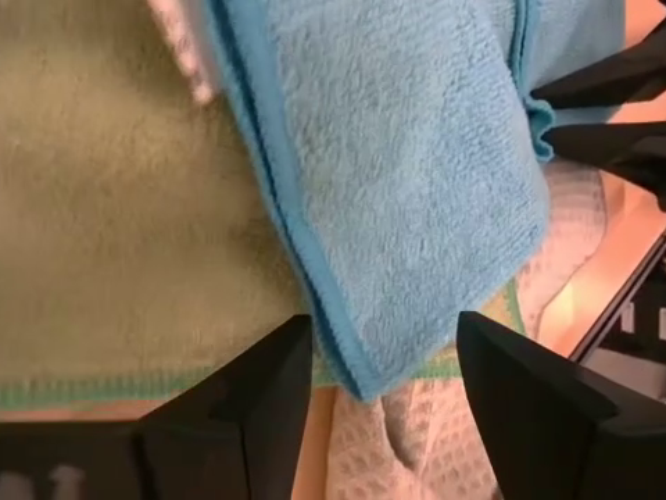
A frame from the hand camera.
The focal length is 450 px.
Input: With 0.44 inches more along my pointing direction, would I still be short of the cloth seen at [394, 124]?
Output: Yes
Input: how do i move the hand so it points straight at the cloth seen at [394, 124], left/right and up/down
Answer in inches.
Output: Right: 0.1 inches and up: 1.9 inches
